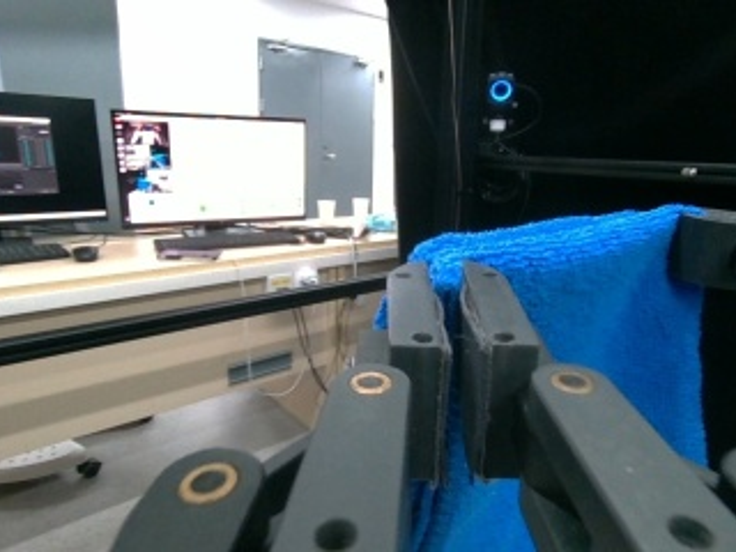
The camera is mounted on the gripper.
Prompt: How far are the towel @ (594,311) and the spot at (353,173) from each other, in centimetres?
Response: 526.4

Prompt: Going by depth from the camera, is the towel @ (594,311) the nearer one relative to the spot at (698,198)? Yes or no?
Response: Yes

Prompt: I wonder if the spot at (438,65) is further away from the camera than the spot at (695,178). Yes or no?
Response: Yes

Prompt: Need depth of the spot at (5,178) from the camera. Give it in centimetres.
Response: 141.2

